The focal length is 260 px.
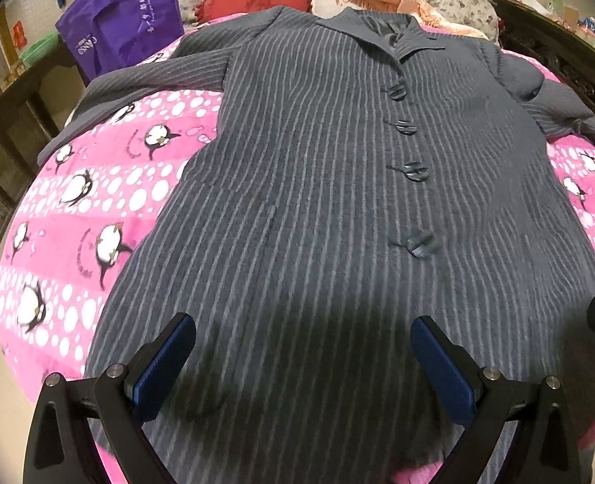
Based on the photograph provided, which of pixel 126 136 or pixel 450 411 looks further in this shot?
pixel 126 136

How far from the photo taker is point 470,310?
0.433ft

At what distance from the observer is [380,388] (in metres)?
0.12

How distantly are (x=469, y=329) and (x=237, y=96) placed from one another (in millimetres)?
270

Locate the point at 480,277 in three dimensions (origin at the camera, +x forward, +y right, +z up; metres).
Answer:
(0.142, 0.124, -0.023)

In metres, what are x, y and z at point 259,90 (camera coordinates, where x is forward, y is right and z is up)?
(0.230, -0.039, 0.154)

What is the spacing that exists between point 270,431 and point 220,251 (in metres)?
0.11

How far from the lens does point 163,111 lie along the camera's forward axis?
0.26 metres

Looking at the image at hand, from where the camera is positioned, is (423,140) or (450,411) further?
(423,140)

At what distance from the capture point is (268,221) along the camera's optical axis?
174 millimetres

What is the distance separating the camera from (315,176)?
191 mm

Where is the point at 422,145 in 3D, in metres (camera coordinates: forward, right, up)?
(0.204, 0.112, 0.088)

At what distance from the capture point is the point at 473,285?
14.0 centimetres

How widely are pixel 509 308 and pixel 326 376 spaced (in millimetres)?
132

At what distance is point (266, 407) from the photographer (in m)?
0.12

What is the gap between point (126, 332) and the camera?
0.13 m

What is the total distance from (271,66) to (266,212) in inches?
7.63

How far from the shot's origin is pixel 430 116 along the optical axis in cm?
22.2

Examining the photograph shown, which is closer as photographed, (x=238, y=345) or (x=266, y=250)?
(x=238, y=345)

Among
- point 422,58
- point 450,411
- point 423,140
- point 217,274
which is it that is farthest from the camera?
point 422,58

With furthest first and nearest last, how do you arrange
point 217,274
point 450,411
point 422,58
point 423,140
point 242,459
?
point 422,58 > point 423,140 > point 217,274 > point 242,459 > point 450,411

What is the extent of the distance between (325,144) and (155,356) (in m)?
0.19

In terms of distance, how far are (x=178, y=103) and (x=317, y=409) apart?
34.5 cm
